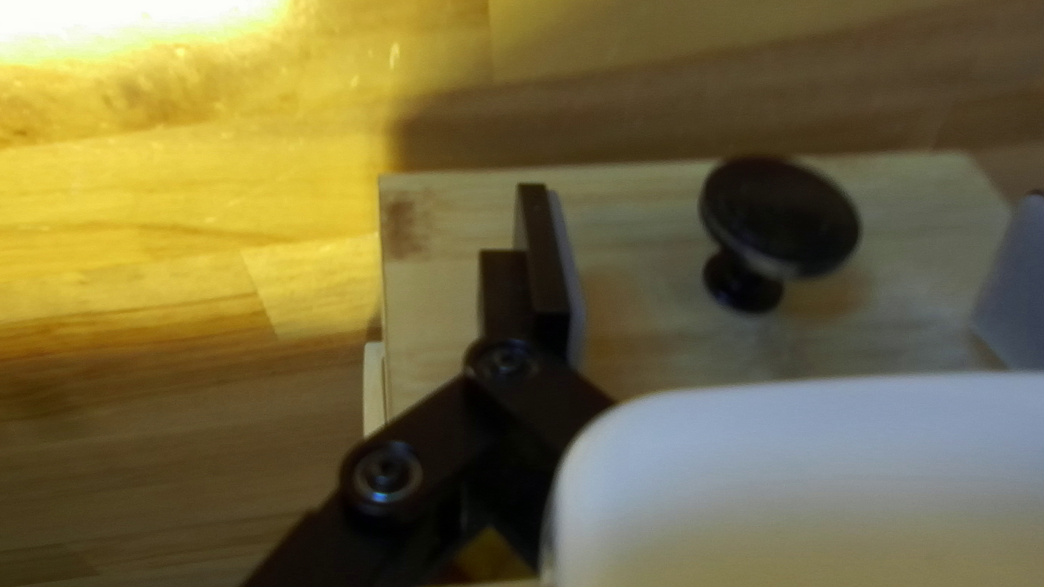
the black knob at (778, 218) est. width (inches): 1.1
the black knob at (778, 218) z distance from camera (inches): 5.9
